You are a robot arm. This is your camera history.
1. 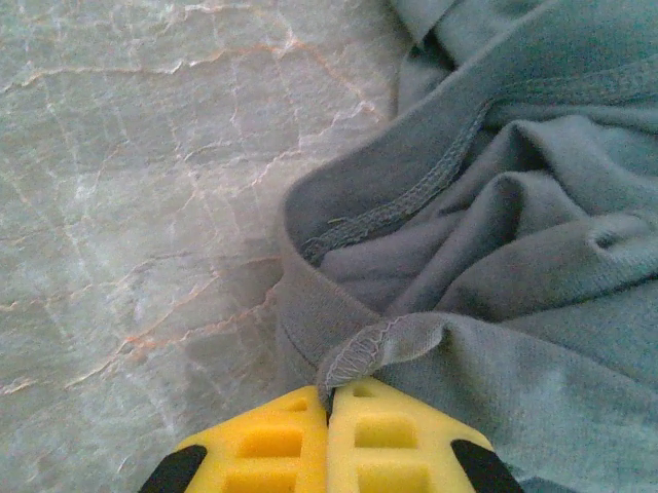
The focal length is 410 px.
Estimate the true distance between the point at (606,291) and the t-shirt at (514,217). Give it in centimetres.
3.0
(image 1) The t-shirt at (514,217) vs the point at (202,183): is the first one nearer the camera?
Yes
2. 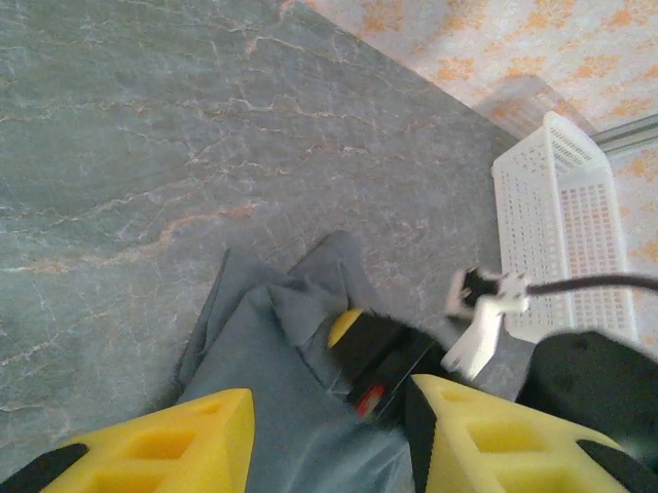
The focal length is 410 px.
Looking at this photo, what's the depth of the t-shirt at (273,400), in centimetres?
32.6
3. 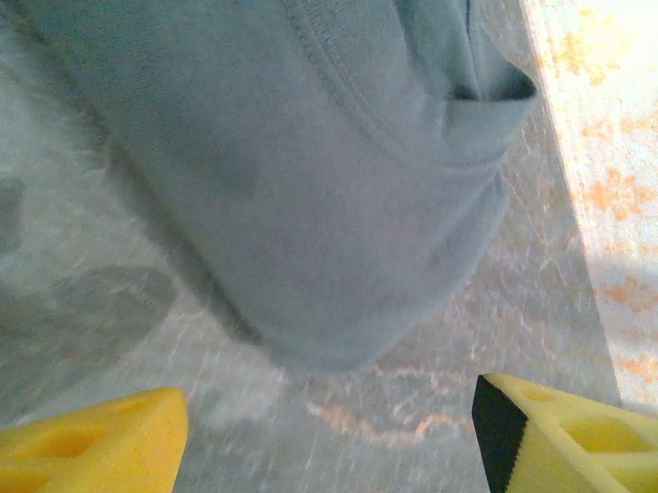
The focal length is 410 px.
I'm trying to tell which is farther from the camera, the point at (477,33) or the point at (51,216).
point at (477,33)
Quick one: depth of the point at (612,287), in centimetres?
45.0
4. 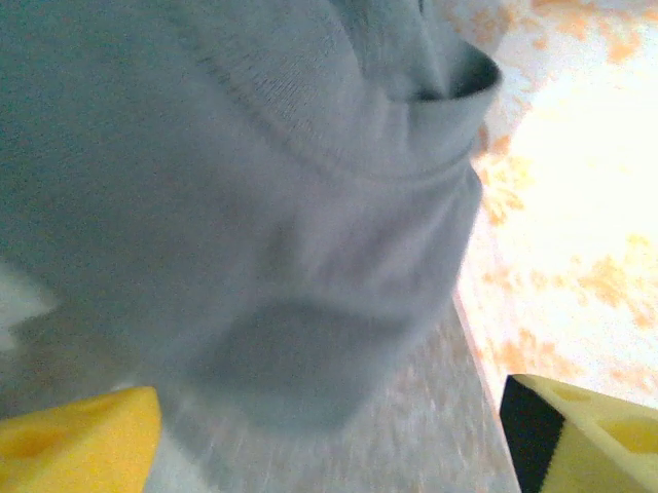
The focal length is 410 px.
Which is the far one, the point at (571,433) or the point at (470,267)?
point at (470,267)
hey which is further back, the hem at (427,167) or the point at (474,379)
point at (474,379)
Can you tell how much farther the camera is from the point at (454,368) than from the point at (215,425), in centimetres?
12.7
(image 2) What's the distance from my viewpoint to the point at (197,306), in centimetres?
30.7
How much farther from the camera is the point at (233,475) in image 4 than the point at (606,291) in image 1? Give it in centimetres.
5.9
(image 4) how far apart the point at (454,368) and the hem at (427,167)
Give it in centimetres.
16.9
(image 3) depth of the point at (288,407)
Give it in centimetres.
17.4
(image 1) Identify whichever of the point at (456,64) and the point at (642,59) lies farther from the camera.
point at (456,64)
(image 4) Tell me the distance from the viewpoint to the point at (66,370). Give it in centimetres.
10.2
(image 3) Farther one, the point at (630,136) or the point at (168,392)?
point at (630,136)
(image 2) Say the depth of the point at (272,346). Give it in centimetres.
33.2
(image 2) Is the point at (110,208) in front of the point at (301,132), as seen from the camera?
Yes
